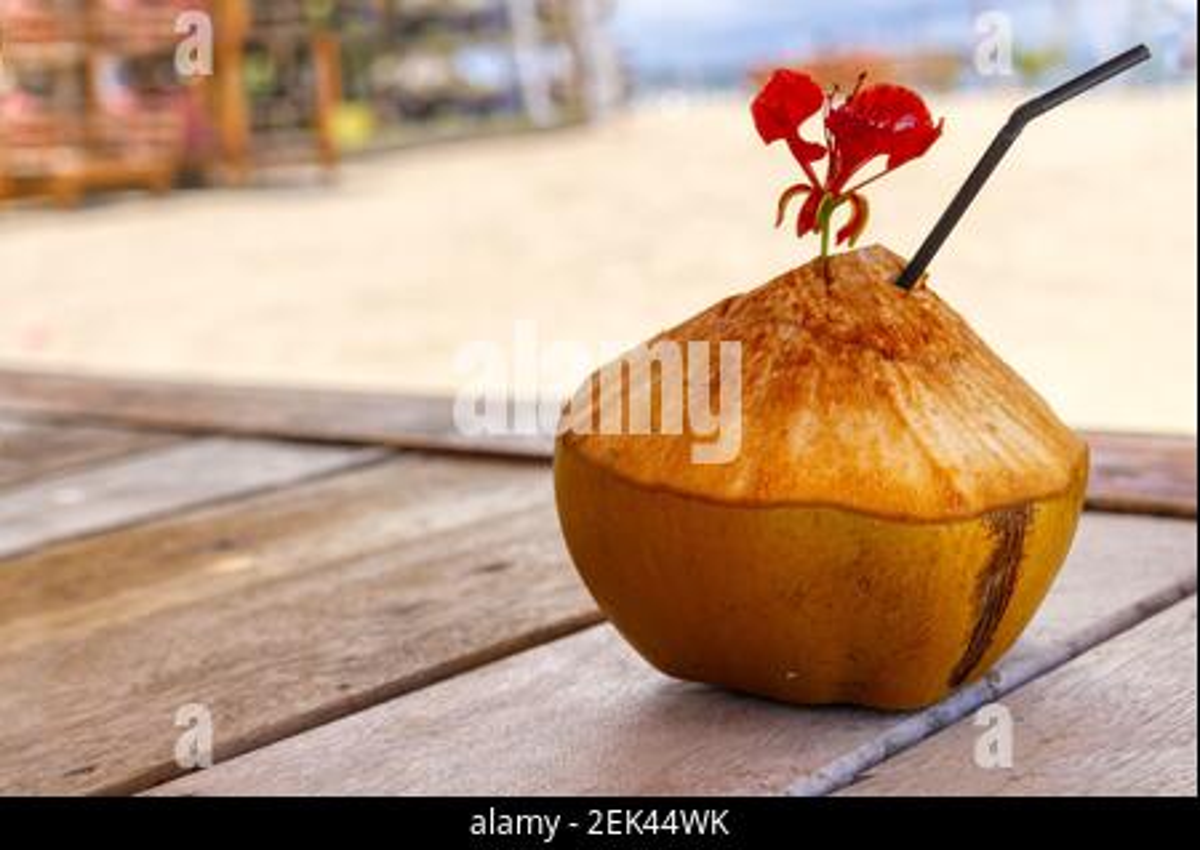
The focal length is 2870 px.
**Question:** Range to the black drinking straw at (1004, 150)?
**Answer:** 91.2cm

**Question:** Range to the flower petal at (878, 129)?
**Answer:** 90.7cm

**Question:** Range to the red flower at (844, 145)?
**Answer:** 91.2cm

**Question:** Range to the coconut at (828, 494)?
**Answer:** 90.0cm

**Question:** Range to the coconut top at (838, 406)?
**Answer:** 91.5cm

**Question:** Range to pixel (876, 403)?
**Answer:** 91.6cm

